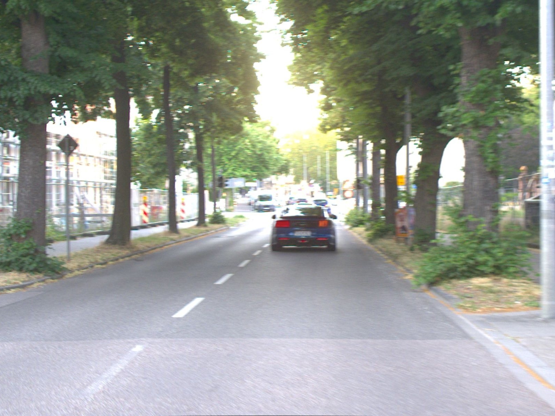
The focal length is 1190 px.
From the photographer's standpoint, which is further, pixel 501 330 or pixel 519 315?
pixel 519 315

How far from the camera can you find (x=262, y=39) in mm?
48452

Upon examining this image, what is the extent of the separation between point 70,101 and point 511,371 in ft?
51.5

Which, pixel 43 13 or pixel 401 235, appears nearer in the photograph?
pixel 43 13

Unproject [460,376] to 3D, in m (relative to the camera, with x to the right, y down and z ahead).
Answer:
(1.50, 1.37, 9.80)

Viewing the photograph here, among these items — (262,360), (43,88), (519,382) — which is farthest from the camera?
(43,88)

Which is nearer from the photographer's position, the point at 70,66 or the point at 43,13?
the point at 43,13

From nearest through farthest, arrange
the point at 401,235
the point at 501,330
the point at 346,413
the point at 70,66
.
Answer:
the point at 346,413 < the point at 501,330 < the point at 70,66 < the point at 401,235

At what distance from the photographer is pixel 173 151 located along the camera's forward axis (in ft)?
194

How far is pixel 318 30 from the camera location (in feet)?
125

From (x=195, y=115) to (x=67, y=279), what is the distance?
3566 centimetres

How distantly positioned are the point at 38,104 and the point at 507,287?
10643 millimetres

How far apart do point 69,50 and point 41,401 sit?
1559 cm

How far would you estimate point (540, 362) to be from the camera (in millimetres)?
10597

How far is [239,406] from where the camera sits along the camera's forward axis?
8315 millimetres

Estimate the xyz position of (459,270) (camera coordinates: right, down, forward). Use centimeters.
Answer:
(280, 95, 1832)

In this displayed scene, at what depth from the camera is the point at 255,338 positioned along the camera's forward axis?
12.4 meters

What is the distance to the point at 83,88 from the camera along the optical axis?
23.6m

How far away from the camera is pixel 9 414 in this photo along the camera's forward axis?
8319 millimetres

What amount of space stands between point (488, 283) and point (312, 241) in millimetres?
15845

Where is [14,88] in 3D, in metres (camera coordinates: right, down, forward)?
(-5.12, -2.31, 23.03)

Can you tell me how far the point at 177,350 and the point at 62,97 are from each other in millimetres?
13562

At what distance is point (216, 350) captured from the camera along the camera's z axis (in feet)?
36.9
